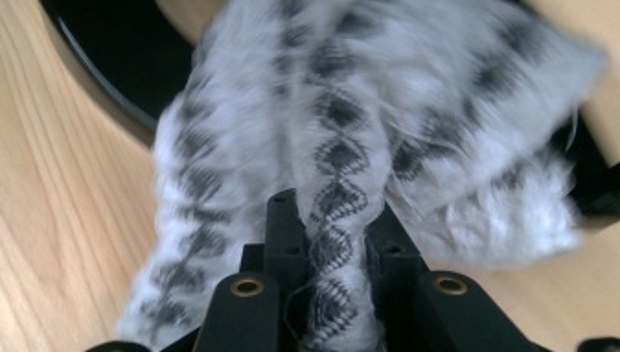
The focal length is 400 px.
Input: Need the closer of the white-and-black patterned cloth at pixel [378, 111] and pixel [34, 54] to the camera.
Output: the white-and-black patterned cloth at pixel [378, 111]
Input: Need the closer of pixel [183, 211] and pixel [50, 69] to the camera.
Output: pixel [183, 211]
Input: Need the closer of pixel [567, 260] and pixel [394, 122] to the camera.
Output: pixel [394, 122]
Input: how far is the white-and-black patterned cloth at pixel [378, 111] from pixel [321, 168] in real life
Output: 19 millimetres
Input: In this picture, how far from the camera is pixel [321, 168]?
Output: 85 millimetres
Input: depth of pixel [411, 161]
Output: 95 millimetres
